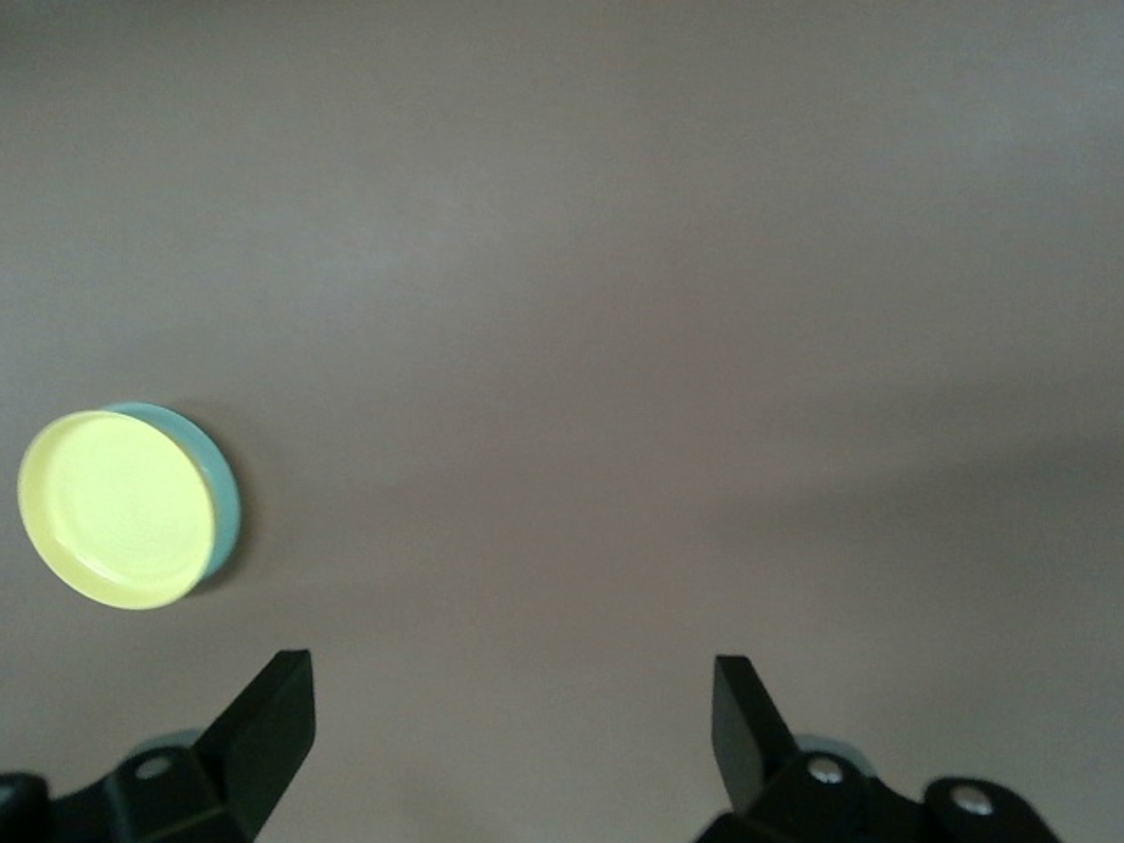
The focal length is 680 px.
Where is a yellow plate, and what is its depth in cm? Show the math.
Pixel: (115, 501)
Endpoints: (40, 433), (193, 586)
Size in pixels = √((193 − 40)² + (586 − 433)²) = 216 px
True size ≈ 18.9 cm
Distance = focal length × true size ÷ size in pixels = 680 × 18.9 ÷ 216 = 59.5 cm
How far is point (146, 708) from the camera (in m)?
0.693
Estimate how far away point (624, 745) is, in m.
0.632
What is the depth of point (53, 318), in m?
0.616
